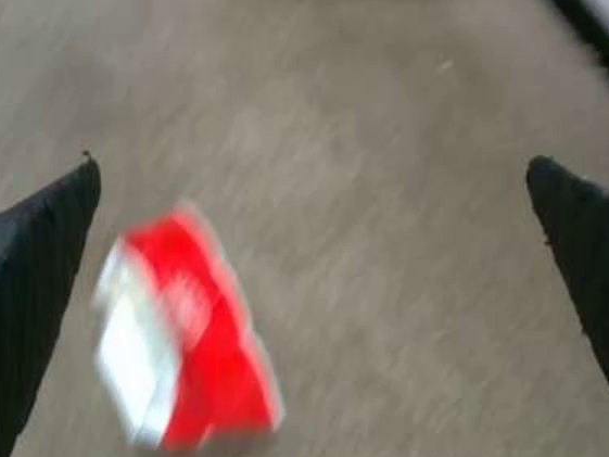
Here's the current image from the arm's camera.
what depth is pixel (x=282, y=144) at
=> Approximately 20.0 in.
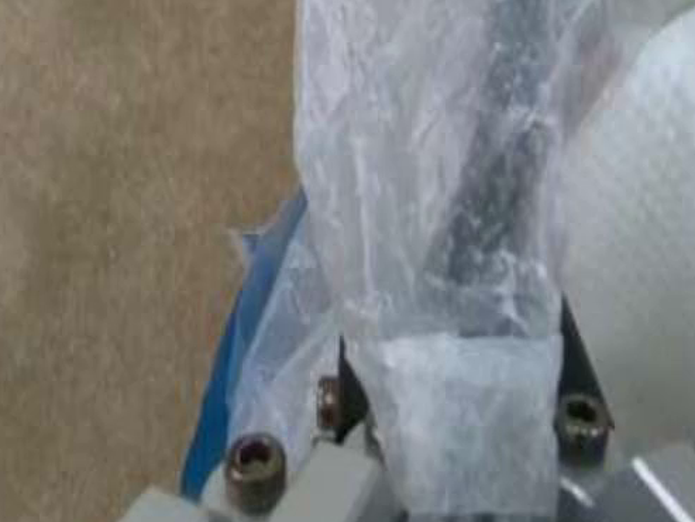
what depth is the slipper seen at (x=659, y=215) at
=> Approximately 5.9 in.
